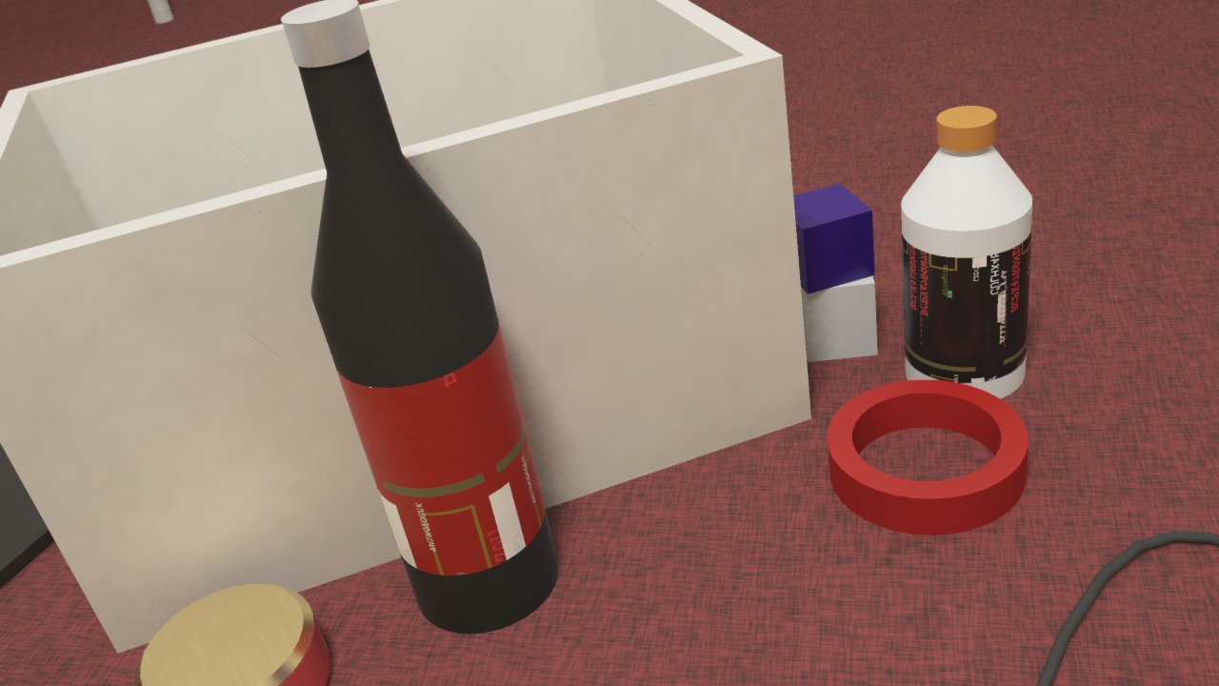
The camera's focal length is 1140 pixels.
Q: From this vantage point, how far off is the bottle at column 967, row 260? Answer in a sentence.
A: Along the camera's viewing axis, the bottle at column 967, row 260 is 60.5 centimeters out.
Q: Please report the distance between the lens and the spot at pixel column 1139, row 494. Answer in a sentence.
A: In this image, the depth of the spot at pixel column 1139, row 494 is roughly 57.1 centimeters.
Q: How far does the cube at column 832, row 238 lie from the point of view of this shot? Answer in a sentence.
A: Looking through the camera, the cube at column 832, row 238 is about 67.0 centimeters away.
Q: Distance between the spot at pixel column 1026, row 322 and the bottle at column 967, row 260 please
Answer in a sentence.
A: The distance from the spot at pixel column 1026, row 322 to the bottle at column 967, row 260 is 6.9 centimeters.
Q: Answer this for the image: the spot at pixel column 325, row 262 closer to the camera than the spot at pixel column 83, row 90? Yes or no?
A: yes
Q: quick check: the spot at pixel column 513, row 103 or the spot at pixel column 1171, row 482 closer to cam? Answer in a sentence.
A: Of the spot at pixel column 513, row 103 and the spot at pixel column 1171, row 482, nearest the camera position is the spot at pixel column 1171, row 482.
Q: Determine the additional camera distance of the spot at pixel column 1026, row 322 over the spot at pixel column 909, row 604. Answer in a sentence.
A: Relative to the camera, the spot at pixel column 1026, row 322 is deeper than the spot at pixel column 909, row 604 by 10.9 centimeters.
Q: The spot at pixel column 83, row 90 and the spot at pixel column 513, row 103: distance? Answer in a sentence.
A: Taking depth into account, the spot at pixel column 83, row 90 and the spot at pixel column 513, row 103 are 28.4 centimeters apart.
